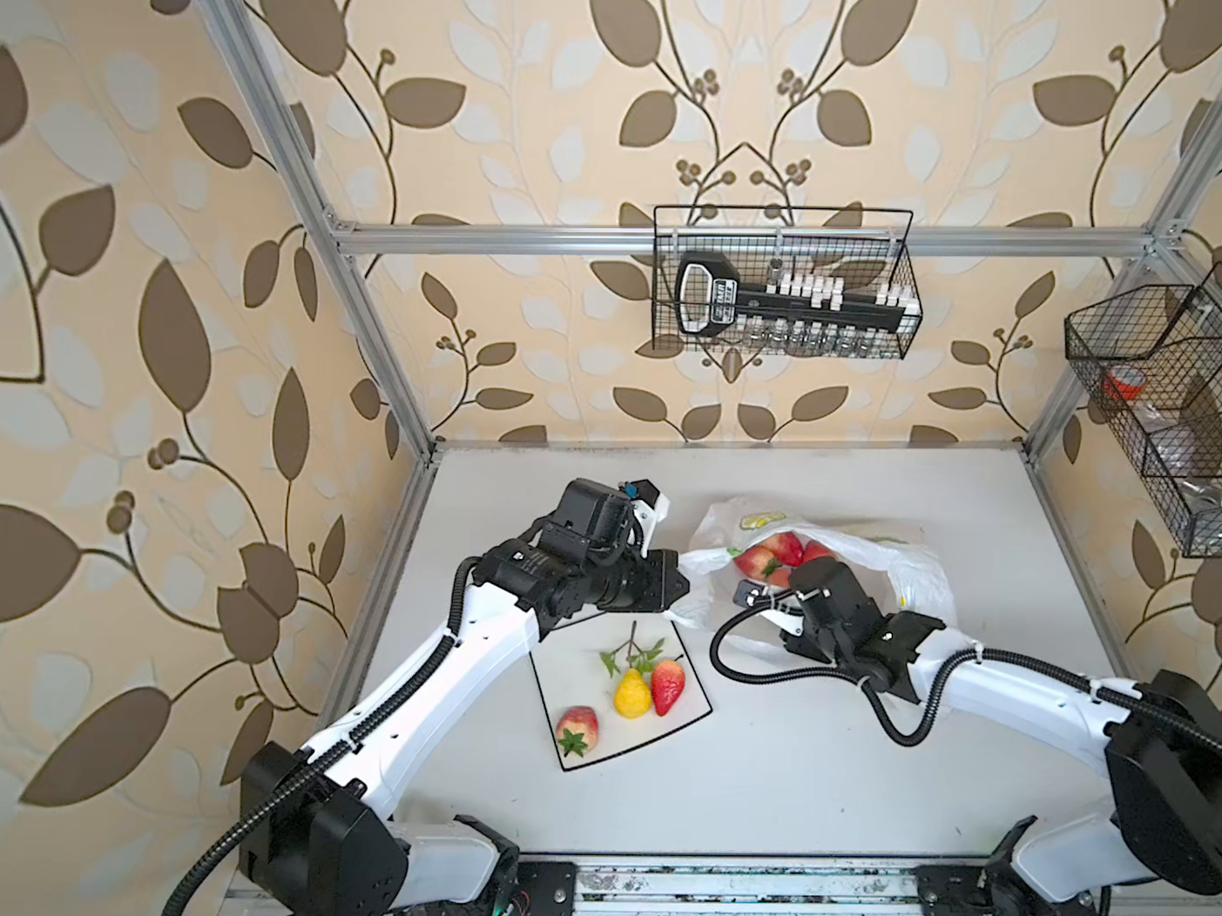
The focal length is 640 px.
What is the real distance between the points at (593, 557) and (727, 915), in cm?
46.3
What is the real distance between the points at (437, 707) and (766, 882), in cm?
51.0
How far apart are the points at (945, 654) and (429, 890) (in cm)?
50.0
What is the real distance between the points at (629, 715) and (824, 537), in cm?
35.8
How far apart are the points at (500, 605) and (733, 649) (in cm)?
37.2
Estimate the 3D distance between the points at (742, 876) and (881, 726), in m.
0.319
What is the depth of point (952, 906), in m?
0.742
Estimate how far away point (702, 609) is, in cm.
80.1
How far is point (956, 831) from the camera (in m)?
0.802
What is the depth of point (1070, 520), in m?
1.174
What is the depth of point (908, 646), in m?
0.611
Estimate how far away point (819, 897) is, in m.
0.759
